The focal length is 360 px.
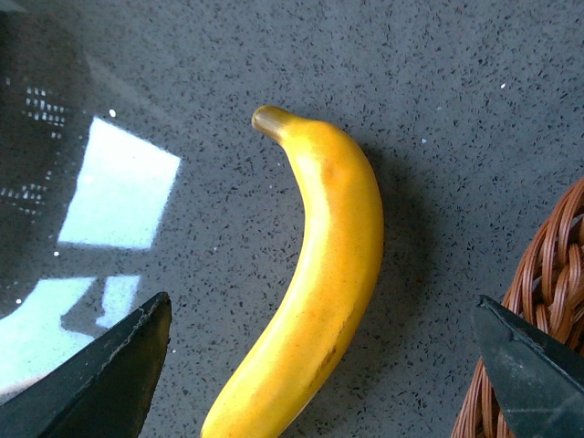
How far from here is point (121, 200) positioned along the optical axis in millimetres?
243

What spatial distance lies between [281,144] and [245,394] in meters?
0.13

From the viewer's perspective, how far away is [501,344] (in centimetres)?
8.8

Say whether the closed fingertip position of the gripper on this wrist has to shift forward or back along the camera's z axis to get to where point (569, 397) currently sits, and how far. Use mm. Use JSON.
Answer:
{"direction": "back", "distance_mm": 31}

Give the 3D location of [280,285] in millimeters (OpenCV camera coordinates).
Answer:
(-7, 36, 209)

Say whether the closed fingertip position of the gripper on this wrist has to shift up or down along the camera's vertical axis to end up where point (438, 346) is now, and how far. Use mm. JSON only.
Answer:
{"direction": "down", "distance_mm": 40}

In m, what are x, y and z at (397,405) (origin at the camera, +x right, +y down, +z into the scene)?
(0.054, 0.094, 0.186)

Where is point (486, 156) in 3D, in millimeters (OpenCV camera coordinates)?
(102, -35, 189)

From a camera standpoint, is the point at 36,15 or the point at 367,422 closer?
the point at 367,422

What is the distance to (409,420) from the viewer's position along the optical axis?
0.18m

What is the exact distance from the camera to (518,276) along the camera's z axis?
0.403ft

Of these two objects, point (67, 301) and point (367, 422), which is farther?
point (67, 301)

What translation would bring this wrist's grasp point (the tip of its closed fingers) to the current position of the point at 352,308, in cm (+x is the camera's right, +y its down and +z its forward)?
(2.0, 1.6, 6.4)

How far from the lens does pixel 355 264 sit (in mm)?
164

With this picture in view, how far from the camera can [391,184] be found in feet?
0.66

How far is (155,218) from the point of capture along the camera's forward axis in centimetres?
23.5

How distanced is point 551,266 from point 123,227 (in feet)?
0.76

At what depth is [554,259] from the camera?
0.12 metres

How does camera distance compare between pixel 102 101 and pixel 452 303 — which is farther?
pixel 102 101

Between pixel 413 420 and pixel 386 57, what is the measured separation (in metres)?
0.20

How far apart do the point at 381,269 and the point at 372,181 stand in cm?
5.2

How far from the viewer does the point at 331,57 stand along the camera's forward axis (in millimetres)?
217

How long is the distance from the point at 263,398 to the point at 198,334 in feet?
0.23

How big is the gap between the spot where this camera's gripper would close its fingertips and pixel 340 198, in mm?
77

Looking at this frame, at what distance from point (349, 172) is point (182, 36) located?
0.16m
